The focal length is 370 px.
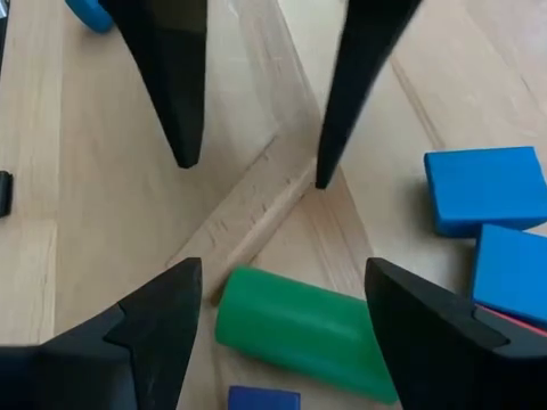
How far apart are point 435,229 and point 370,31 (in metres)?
0.086

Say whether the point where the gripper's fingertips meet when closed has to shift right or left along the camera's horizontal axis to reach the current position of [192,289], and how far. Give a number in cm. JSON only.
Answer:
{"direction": "left", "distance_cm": 2.4}

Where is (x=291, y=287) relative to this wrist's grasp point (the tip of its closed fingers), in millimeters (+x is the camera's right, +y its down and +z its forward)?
(2, 10, 20)

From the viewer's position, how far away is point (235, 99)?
19.3cm

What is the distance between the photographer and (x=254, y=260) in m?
0.155

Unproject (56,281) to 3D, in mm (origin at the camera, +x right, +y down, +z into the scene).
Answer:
(-98, 35, 160)

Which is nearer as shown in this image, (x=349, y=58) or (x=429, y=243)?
(x=349, y=58)

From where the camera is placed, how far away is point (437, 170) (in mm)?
142

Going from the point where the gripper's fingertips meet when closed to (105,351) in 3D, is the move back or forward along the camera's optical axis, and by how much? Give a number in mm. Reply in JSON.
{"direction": "back", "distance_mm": 56}

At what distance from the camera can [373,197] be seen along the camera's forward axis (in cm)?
16.1

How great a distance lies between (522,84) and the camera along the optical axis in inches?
6.98

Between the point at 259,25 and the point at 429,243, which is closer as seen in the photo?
the point at 429,243

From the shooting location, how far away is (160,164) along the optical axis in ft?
0.592

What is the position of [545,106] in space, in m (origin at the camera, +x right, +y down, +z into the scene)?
(0.121, -0.044, 0.171)

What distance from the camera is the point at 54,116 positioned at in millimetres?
203

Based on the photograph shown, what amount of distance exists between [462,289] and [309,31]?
15.4cm

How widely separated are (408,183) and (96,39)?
0.207 m

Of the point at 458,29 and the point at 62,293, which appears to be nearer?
the point at 62,293

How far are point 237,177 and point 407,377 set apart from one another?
113 mm

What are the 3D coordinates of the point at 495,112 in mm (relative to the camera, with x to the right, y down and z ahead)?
(100, -42, 173)

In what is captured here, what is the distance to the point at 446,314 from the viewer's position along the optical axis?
7.2 cm

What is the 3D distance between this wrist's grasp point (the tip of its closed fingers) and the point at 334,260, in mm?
47

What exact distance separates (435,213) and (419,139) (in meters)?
0.046

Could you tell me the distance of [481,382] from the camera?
0.204 feet

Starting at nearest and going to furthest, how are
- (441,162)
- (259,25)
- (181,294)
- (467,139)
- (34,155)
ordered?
(181,294) < (441,162) < (467,139) < (34,155) < (259,25)

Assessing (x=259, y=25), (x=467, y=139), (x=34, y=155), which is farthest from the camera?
(x=259, y=25)

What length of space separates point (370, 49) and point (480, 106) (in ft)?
0.325
